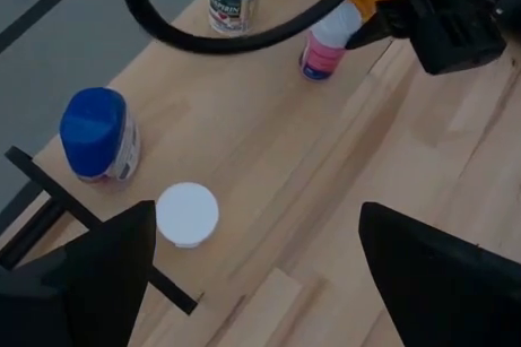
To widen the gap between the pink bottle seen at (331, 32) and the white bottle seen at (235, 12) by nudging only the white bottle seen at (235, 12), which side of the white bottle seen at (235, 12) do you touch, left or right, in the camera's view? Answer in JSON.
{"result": "right"}
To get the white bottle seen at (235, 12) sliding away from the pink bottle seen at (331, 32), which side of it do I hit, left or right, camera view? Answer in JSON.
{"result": "right"}
